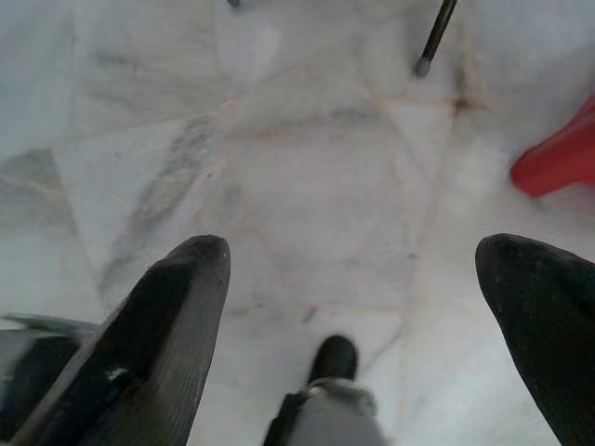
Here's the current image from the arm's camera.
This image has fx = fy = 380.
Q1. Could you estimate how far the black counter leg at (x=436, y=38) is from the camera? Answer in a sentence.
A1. I'd estimate 62.3 cm.

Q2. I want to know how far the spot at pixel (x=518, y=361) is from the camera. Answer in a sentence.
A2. The camera is 8.6 cm from the spot at pixel (x=518, y=361).

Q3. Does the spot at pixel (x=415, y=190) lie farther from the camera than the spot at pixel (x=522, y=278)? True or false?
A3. true

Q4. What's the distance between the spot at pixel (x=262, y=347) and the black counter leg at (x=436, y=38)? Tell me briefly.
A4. Somewhere around 59.3 cm.

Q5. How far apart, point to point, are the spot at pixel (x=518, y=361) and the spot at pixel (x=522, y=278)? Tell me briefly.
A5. 2.2 cm or so.

